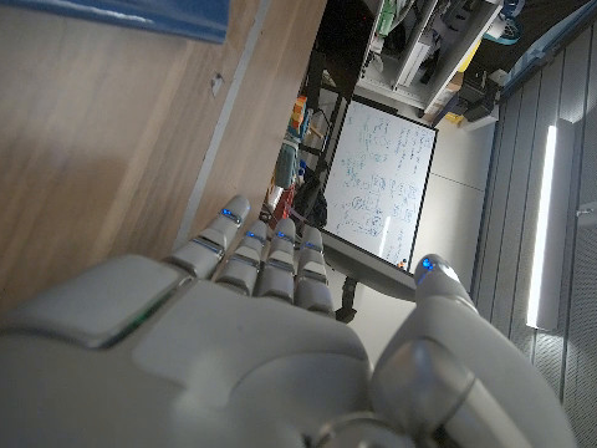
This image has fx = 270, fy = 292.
### Could you tell me how far apart the spot at [387, 218] and the spot at [363, 238] really are (feet)?
Straight line: 0.8 feet.

### Please report the distance between the lens and the spot at [491, 261]. Answer in feet.
Its depth is about 6.6 feet.

### Work out how far the spot at [519, 223] is from the camera's viewpoint. Answer in feet.
I'd say 6.0 feet.

